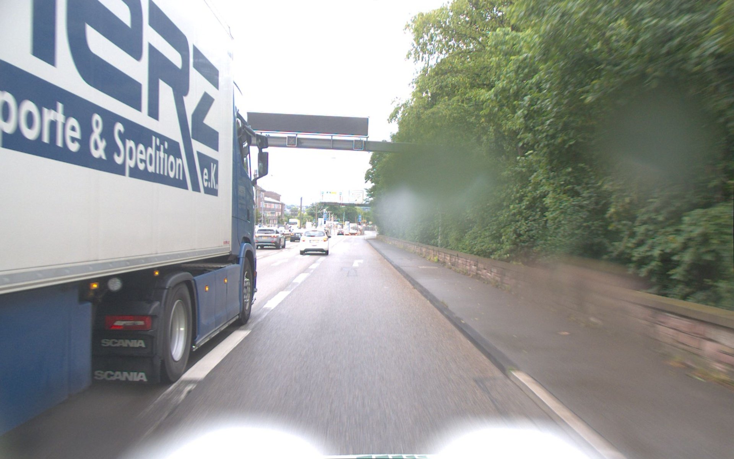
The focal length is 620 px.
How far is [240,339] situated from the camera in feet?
27.8

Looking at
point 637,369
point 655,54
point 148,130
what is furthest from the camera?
point 655,54

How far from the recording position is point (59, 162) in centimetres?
363

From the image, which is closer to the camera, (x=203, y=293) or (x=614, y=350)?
(x=203, y=293)

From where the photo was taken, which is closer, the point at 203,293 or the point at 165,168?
the point at 165,168

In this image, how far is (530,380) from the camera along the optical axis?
635 centimetres

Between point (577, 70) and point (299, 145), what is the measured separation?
22478 mm

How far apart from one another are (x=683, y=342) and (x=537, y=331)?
94.9 inches

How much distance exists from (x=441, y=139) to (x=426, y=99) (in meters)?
1.34

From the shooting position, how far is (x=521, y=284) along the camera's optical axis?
1368cm

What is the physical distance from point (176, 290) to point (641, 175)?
24.1ft

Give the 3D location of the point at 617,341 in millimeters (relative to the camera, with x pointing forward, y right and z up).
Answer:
(8345, 3307, -1486)

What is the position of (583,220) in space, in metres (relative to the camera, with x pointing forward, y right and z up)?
(11.76, 4.01, 0.09)

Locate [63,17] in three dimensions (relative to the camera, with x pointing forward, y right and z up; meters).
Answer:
(3.63, -1.82, 1.17)

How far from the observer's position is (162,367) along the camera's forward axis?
578 cm

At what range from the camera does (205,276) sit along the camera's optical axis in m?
7.21

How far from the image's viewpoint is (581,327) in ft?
30.9

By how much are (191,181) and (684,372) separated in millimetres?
5514

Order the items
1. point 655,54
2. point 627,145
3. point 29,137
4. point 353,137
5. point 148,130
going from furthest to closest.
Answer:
point 353,137
point 627,145
point 655,54
point 148,130
point 29,137

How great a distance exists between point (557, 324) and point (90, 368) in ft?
23.6

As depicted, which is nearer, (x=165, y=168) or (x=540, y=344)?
(x=165, y=168)

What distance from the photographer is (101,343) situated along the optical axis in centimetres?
484

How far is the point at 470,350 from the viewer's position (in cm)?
802
